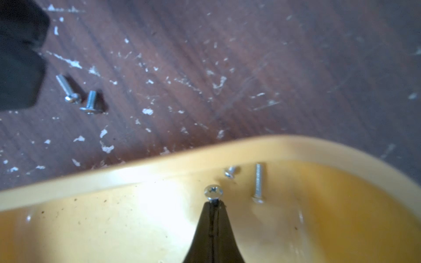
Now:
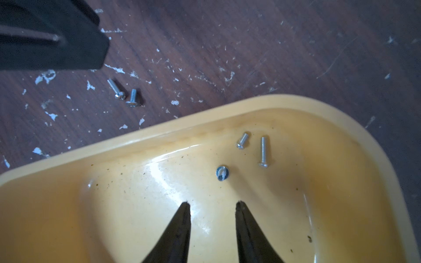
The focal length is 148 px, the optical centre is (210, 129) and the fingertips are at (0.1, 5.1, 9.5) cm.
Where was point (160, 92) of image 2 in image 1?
[128, 97]
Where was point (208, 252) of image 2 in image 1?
out of view
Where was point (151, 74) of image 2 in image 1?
[117, 72]
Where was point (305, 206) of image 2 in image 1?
[302, 246]
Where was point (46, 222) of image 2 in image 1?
out of view
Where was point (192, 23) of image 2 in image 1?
[173, 8]
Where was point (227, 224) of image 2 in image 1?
out of view
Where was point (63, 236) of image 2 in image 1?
out of view
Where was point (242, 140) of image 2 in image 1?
[232, 168]
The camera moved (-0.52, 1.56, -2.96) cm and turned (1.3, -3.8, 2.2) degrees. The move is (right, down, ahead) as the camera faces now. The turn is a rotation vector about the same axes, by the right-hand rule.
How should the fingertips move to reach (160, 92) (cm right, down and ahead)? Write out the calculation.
Match in image 1: (128, 97)
Lens distortion: small
Corrected for the turn = (128, 97) rotated by (-1.3, 3.8, -2.2) degrees = (140, 104)
Shift in x = 140 − 160 = -20 px
Pixels from centre = 140 − 210 = -70 px
Depth = (focal length × move right − pixels from centre × move ahead) ÷ shift = (148 × (-0.52) − (-70) × (-2.96)) ÷ (-20) = (-76.96 − 207.2) ÷ (-20) = -284.16 ÷ (-20) = 14.2 cm
Right of the camera ≈ -4.8 cm
Down from the camera ≈ -3.3 cm
From the fingertips = (right, down, depth) − fingertips = (-4.8, -3.3, 14.2) − (0.1, 5.1, 9.5) = (-4.9, -8.4, 4.7) cm
Would closing now pinch that exact spot? no
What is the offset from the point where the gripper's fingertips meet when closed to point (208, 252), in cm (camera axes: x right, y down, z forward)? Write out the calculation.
Match in image 1: out of view, so can't triangulate
Estimated depth ≈ 13.8 cm
Right of the camera ≈ -0.1 cm
Down from the camera ≈ 10.7 cm
From the fingertips = (right, down, depth) − fingertips = (-0.1, 10.7, 13.8) − (0.1, 5.1, 9.5) = (-0.2, 5.6, 4.3) cm
Would closing now pinch that exact spot? no
